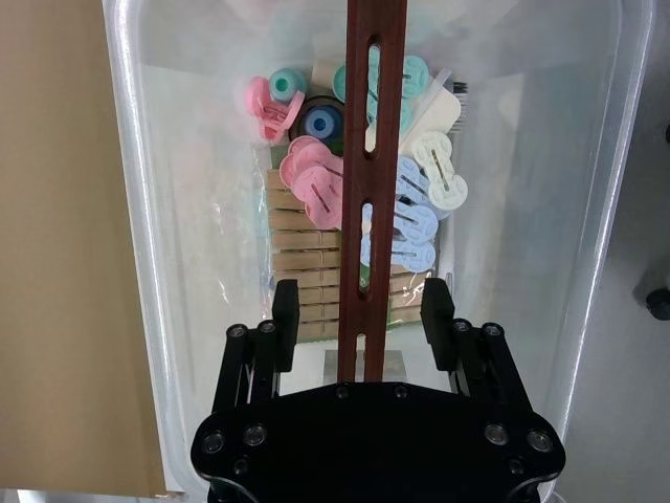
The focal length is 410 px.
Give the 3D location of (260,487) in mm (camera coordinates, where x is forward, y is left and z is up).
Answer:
(96, 17, -56)

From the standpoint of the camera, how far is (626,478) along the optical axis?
1.212m

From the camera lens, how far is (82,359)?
42.8cm

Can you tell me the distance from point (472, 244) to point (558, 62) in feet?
0.522

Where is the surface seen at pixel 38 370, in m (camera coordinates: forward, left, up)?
(0.433, 0.314, -0.126)

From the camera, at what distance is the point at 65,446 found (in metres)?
0.461

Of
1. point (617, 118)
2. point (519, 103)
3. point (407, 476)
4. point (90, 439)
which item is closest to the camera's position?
point (407, 476)

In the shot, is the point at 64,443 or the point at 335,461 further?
the point at 64,443

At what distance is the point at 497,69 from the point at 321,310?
213 mm

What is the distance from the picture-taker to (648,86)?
0.792m

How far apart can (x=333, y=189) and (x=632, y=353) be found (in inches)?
43.96

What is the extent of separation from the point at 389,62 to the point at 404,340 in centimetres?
25.9

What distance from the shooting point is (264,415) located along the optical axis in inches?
4.50

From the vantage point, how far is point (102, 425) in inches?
17.79

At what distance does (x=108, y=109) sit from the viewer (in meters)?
0.347

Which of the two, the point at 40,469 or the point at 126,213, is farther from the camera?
the point at 40,469

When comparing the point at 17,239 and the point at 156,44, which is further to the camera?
the point at 17,239

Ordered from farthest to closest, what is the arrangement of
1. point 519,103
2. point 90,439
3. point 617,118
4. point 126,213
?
point 90,439 → point 126,213 → point 519,103 → point 617,118

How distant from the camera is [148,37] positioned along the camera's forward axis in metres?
0.164

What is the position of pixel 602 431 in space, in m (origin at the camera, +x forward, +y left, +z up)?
(1.144, -0.758, -0.503)

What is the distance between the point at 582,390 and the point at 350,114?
1226mm

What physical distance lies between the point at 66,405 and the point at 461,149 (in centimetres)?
47.9

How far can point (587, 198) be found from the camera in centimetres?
16.8
